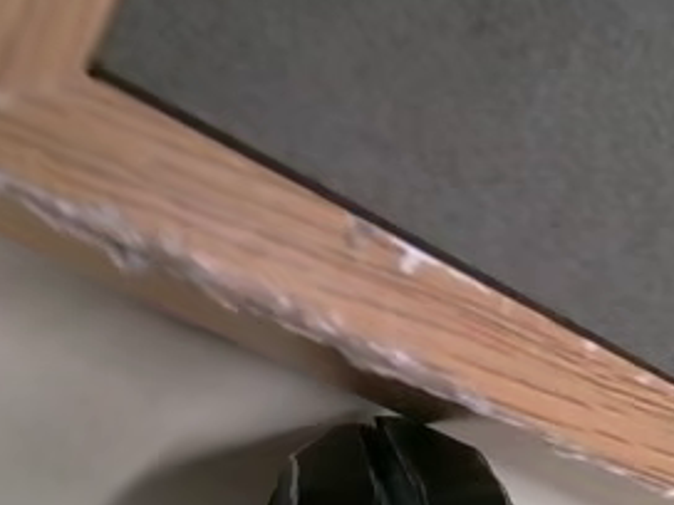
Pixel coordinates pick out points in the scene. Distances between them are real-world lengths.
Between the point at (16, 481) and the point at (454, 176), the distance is 49 millimetres.
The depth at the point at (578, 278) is 80 millimetres.
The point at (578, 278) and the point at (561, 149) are 11 millimetres apart.
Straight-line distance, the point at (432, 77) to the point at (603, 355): 26 millimetres.
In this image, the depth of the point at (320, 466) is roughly 69 millimetres.
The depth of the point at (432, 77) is 76 millimetres.
